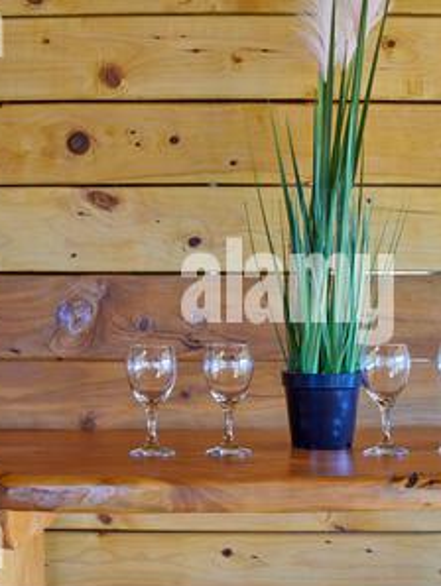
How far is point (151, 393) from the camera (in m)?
1.16
